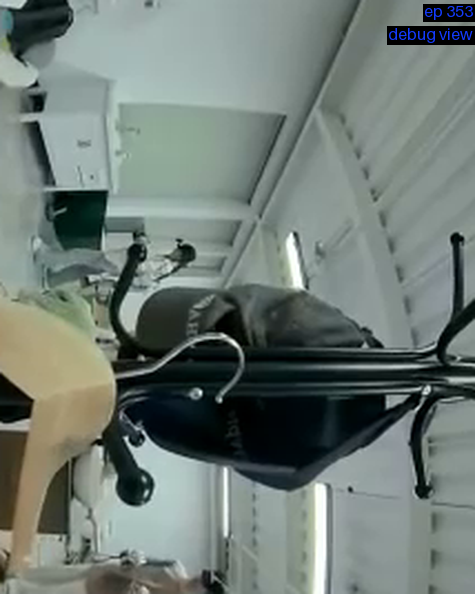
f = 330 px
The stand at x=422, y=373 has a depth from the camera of 0.3m.
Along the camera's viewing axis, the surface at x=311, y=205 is 3.8m out.
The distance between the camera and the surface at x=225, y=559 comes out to 3.9m.
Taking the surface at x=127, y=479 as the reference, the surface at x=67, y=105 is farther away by 2.5m.
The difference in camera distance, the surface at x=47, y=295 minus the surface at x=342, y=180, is -1.4m.
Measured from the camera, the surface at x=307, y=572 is 3.0m away.
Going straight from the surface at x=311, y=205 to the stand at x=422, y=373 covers 3.6m.
